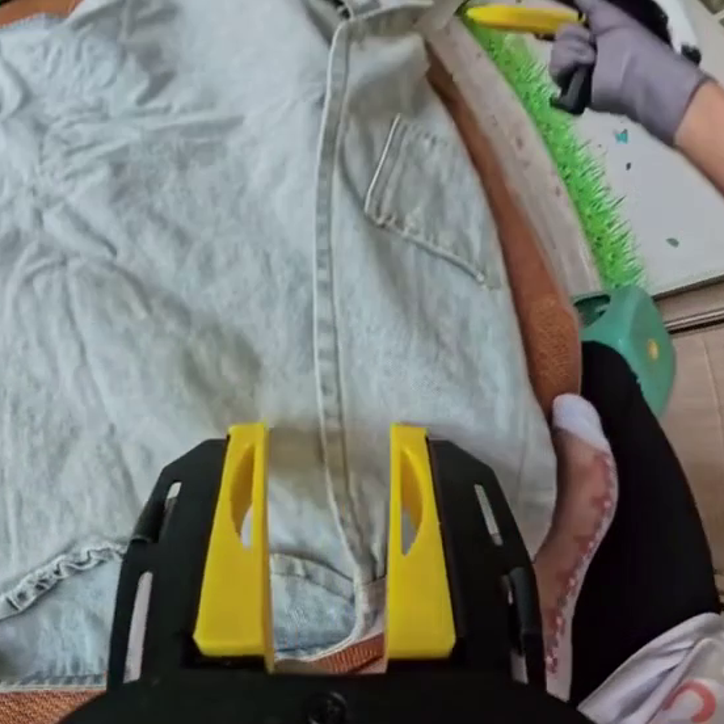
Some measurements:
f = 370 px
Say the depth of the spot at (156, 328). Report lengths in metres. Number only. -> 0.233
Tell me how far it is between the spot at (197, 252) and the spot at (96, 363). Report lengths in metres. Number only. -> 0.107
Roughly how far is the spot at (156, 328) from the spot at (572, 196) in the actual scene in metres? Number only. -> 1.676
